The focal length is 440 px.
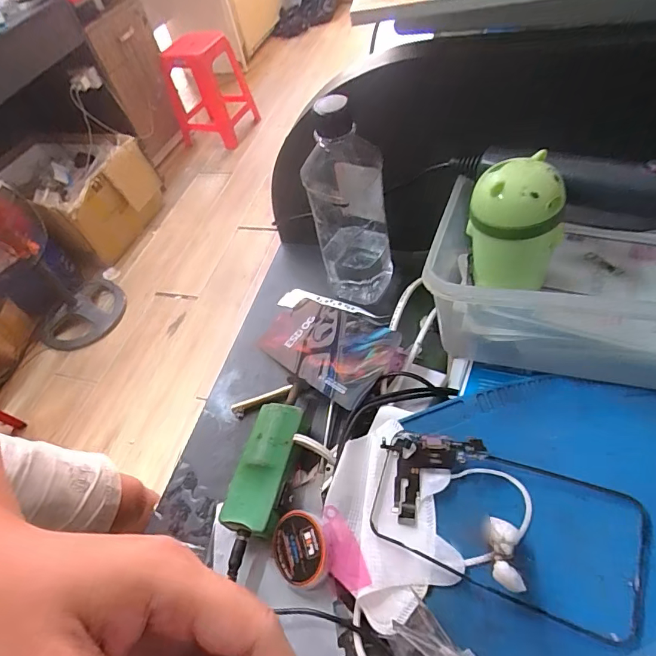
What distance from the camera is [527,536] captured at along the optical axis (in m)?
0.256

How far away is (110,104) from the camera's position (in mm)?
1864

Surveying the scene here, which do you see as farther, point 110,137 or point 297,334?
point 110,137

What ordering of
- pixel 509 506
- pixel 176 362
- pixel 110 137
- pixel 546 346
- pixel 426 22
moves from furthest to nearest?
1. pixel 110 137
2. pixel 176 362
3. pixel 426 22
4. pixel 546 346
5. pixel 509 506

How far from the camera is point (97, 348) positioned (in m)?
1.597

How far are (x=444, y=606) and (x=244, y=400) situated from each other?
225mm

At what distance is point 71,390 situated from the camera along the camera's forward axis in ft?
4.885

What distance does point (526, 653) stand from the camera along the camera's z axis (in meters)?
0.235

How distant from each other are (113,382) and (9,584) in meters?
1.506

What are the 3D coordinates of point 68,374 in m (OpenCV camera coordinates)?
(-0.901, 0.163, 1.519)

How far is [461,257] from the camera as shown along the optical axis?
0.360m

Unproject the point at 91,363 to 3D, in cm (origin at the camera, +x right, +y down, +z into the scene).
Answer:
(-84.5, 12.7, 156.4)

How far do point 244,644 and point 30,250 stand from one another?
162.3 centimetres

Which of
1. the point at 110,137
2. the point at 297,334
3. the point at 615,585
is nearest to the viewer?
the point at 615,585

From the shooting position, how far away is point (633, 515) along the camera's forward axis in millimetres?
233

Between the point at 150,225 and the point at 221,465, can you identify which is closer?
the point at 221,465

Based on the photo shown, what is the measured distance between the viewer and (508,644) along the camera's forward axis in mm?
241

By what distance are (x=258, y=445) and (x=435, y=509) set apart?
139 millimetres

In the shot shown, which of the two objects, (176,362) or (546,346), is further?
(176,362)

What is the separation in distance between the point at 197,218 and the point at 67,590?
77.73 inches

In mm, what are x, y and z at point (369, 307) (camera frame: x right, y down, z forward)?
(42, -20, 440)

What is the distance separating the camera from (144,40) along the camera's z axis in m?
1.981

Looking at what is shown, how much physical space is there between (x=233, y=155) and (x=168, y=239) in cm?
58.9
